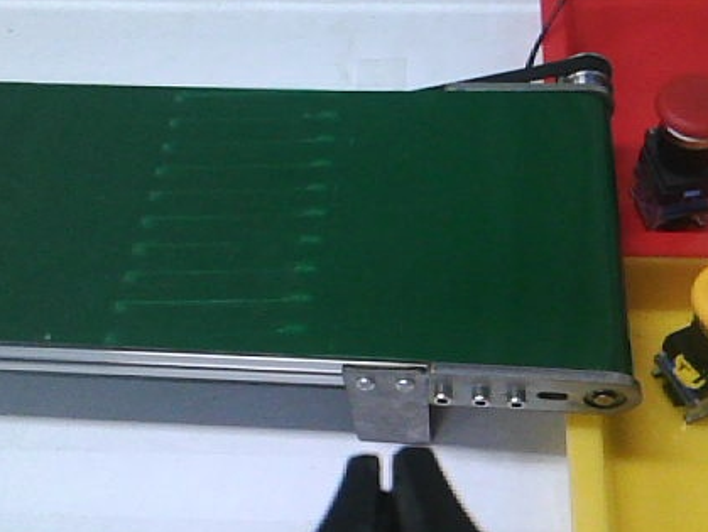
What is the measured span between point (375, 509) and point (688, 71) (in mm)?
466

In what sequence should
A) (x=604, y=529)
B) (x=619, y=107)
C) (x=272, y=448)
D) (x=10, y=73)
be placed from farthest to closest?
(x=10, y=73)
(x=619, y=107)
(x=272, y=448)
(x=604, y=529)

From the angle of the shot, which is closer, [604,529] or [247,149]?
[604,529]

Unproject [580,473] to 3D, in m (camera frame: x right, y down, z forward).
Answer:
(0.091, 0.084, 0.331)

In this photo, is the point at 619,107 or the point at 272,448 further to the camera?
the point at 619,107

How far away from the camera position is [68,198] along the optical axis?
14.99 inches

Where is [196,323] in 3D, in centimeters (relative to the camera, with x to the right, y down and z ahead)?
(-6.3, 2.3, 33.8)

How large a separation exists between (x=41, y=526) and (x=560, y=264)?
0.822 ft

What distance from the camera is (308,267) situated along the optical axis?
0.35m

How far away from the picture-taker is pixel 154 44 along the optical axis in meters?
0.55

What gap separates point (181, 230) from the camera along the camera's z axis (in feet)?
1.20

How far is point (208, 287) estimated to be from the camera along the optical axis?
1.139 ft

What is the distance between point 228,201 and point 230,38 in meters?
0.21

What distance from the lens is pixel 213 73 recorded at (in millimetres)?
526

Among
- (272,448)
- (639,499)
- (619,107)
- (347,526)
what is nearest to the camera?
(347,526)

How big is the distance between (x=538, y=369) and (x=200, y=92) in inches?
8.48

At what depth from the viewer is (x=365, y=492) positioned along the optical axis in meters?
0.10

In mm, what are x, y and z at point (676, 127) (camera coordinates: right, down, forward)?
(144, -62, 371)

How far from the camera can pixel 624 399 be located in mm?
315

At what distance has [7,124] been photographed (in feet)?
1.35

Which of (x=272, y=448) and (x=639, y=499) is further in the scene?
(x=272, y=448)

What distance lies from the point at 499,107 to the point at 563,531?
7.59 inches

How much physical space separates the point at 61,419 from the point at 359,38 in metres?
0.29
